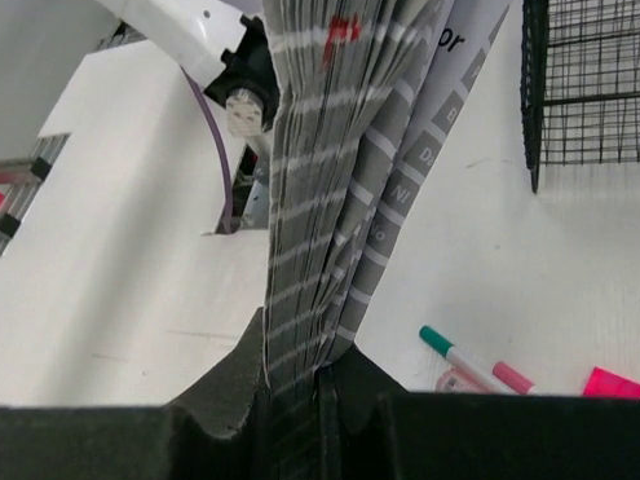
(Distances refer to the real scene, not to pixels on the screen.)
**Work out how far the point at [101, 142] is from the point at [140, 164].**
12.8 cm.

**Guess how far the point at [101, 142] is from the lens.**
79.7 cm.

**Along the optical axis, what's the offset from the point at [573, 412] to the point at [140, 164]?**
68.7 cm.

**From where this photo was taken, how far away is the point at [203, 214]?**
61.4 cm.

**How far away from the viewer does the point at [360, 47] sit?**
7.0 cm.

